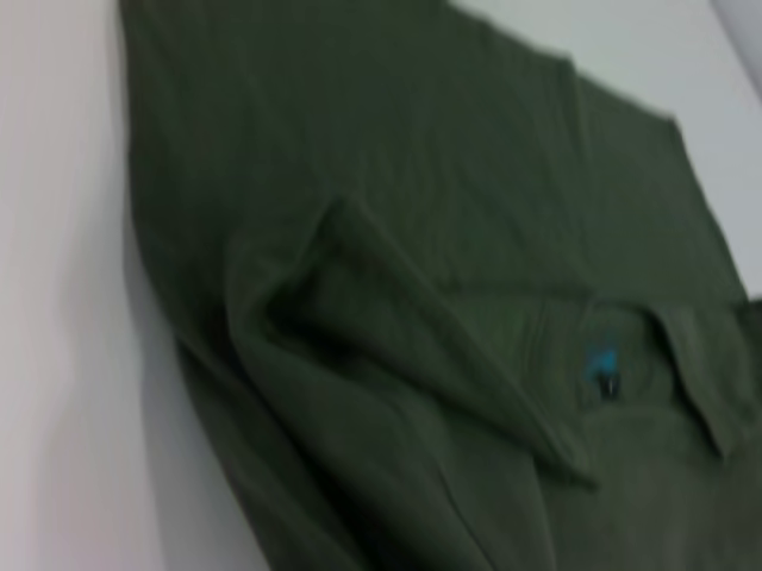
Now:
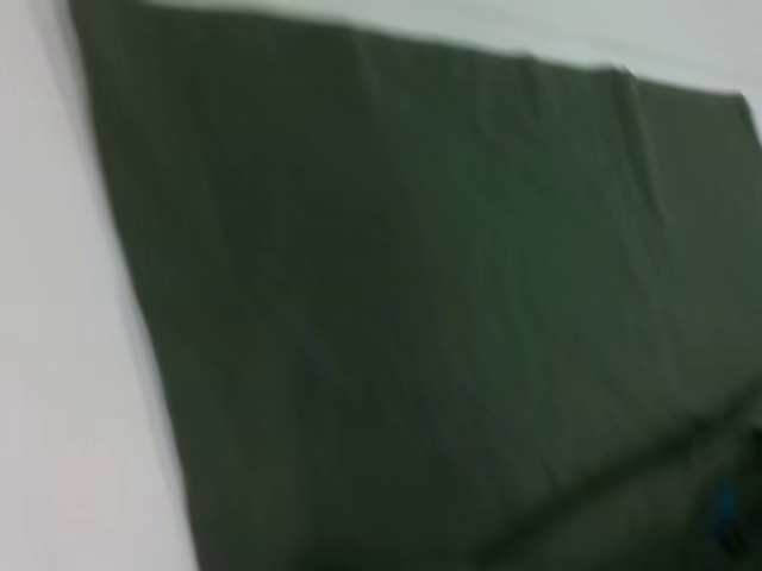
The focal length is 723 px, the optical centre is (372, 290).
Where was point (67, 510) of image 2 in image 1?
[43, 390]
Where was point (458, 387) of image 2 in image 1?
[427, 344]
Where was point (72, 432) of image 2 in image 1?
[54, 316]
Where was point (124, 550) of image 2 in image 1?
[98, 437]
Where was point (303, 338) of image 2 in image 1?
[285, 271]
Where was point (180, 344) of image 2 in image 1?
[168, 252]
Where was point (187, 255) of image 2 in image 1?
[180, 172]
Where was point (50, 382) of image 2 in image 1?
[36, 265]
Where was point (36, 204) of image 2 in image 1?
[35, 98]
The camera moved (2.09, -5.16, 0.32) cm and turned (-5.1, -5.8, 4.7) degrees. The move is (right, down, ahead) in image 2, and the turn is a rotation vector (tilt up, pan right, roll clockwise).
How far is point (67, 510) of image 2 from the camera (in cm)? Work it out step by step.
Same point in image 1: (43, 390)
Lens distortion: small
Corrected for the turn = (43, 390) rotated by (5.1, 5.8, -4.7) degrees = (136, 345)
Parallax in y = 345 - 510 = -165 px
Pixels from centre = 345 - 290 = 55 px
Depth = (focal length · move down - pixels from centre · move ahead) / parallax = (723 · (-5.16) - 55 · 0.32) / (-165) = (-3730.68 - 17.6) / (-165) = -3748.28 / (-165) = 22.7 cm
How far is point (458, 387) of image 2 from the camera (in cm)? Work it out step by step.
Same point in image 1: (427, 344)
Lens distortion: small
Corrected for the turn = (427, 344) rotated by (5.1, 5.8, -4.7) degrees = (503, 272)
Parallax in y = 272 - 387 = -115 px
Pixels from centre = 272 - 290 = -18 px
Depth = (focal length · move down - pixels from centre · move ahead) / parallax = (723 · (-5.16) - (-18) · 0.32) / (-115) = (-3730.68 - (-5.76)) / (-115) = -3724.92 / (-115) = 32.4 cm
